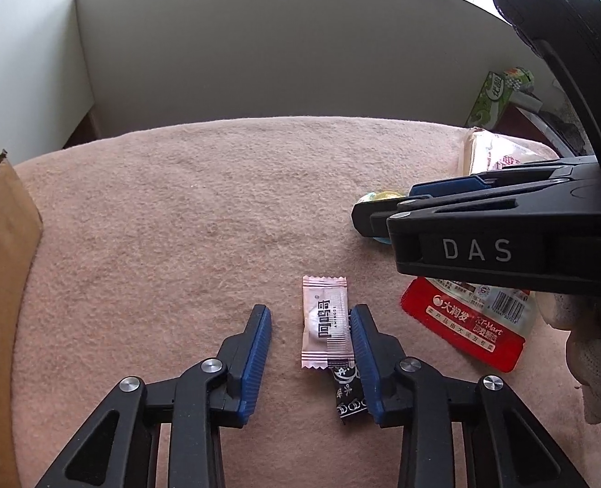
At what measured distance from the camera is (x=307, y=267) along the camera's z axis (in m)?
0.145

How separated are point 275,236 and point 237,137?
0.100 m

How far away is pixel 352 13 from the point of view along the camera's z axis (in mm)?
466

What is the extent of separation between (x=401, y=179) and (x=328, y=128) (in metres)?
0.077

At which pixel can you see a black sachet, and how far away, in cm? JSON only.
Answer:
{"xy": [347, 389], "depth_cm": 10.4}

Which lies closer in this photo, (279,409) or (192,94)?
(279,409)

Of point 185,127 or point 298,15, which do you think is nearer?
point 185,127

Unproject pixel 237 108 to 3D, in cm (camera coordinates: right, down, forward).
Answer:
(-16.0, -33.6, 62.8)

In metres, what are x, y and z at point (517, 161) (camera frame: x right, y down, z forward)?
(0.177, -0.067, 0.172)

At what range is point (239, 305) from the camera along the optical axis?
129 millimetres

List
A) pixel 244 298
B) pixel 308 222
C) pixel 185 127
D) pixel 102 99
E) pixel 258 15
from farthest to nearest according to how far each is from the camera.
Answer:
pixel 102 99 > pixel 258 15 > pixel 185 127 > pixel 308 222 > pixel 244 298

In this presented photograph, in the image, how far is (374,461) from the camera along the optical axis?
8.9 centimetres

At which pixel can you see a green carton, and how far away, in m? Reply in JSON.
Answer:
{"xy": [494, 96], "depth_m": 0.614}

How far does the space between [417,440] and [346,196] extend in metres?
0.149

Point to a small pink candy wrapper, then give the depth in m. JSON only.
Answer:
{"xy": [325, 323], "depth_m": 0.120}

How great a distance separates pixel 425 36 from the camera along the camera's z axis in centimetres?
51.8

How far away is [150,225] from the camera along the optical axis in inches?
5.86

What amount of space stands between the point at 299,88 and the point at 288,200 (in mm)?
569

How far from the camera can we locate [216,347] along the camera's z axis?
0.116m

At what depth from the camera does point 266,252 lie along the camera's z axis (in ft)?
0.483
